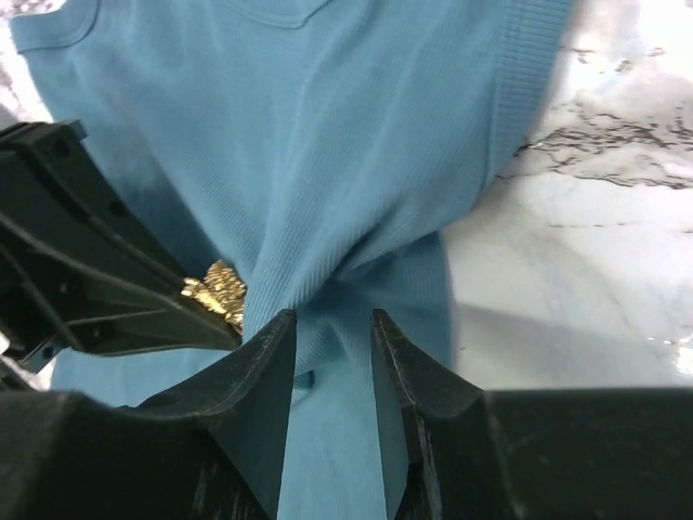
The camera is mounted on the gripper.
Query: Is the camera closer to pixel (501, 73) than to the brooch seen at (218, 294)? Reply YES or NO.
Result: YES
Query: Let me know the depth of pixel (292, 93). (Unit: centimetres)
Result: 17.8cm
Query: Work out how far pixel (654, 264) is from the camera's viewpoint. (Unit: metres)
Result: 0.128m
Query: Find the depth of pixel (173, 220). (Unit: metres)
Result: 0.239m
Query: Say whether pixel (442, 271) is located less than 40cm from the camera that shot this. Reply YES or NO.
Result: YES
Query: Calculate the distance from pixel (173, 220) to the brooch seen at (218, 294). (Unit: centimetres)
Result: 7.9cm
